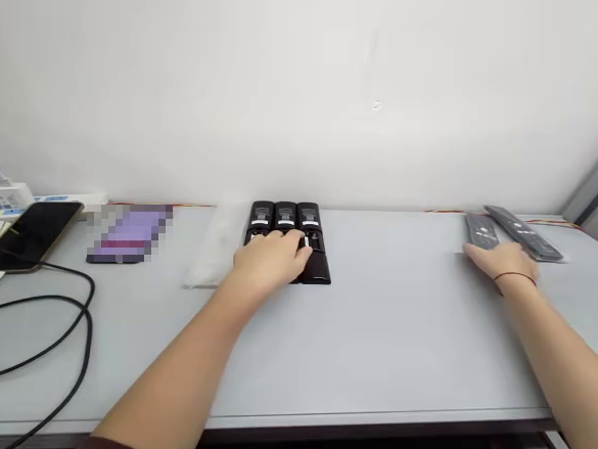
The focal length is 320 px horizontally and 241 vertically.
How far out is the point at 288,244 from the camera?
393mm

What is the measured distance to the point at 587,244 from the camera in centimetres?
58.6

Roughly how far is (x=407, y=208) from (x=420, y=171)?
0.323 ft

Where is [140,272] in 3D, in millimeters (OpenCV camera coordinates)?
(-218, 81, 474)

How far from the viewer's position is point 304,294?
0.476 metres

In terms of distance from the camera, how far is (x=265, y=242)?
1.257 ft

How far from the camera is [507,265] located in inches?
17.60

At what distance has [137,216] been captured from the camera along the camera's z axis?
0.570 metres

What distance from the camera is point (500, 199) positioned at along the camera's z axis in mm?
659

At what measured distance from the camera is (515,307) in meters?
0.412

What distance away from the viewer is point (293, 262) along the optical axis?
0.383 metres

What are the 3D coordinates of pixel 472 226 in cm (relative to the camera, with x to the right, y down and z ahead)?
(30.7, 0.1, 58.8)

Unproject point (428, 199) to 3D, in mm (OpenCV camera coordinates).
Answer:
(258, -67, 645)
